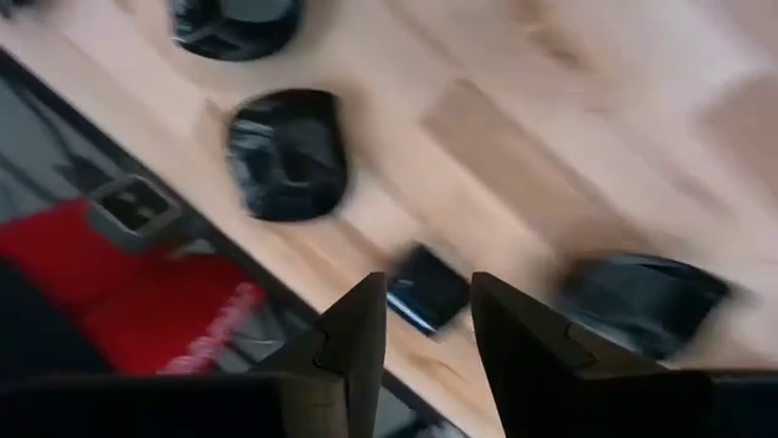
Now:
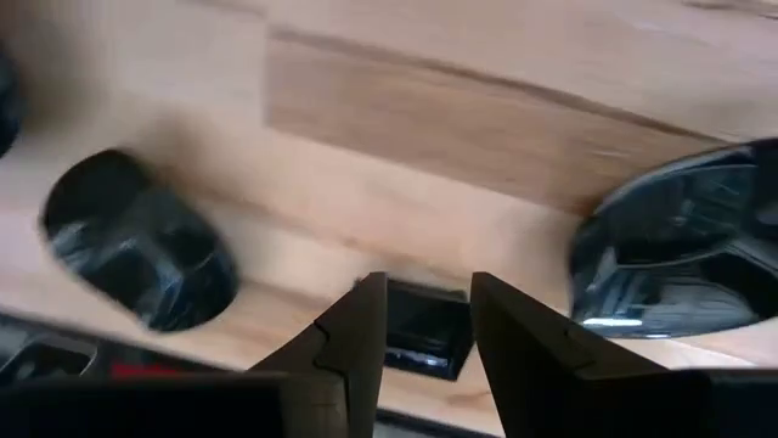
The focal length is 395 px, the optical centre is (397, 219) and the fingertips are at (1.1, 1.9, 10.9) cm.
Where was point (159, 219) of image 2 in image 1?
[302, 141]
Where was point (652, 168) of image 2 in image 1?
[624, 253]
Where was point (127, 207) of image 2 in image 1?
[289, 123]
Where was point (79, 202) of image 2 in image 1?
[269, 111]
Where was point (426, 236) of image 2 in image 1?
[470, 234]
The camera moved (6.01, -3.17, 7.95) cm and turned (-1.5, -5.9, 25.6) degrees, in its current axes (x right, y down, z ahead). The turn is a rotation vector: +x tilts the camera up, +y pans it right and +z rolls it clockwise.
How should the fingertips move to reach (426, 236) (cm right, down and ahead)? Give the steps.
Same point in image 1: (470, 234)
Lens distortion: small
Corrected for the turn = (470, 234) rotated by (1.5, 5.9, -25.6) degrees = (509, 181)
Parallax in x = 509 − 426 = 83 px
Pixels from centre = 509 − 397 = 112 px
Depth = (focal length × move right − pixels from centre × move ahead) / parallax = (395 × 6.01 − 112 × 7.95) / 83 = (2373.95 − 890.4) / 83 = 1483.55 / 83 = 17.9 cm
Right of the camera = (x − centre x) × depth / focal length = (426 − 397) × 17.9 / 395 = 1.3 cm
Down from the camera = (y − centre y) × depth / focal length = (236 − 219) × 17.9 / 395 = 0.8 cm
Offset = (right, down, depth) − fingertips = (1.3, 0.8, 17.9) − (1.1, 1.9, 10.9) = (0.2, -1.1, 7.0) cm
If I closed now, would that point be between the fingertips? no
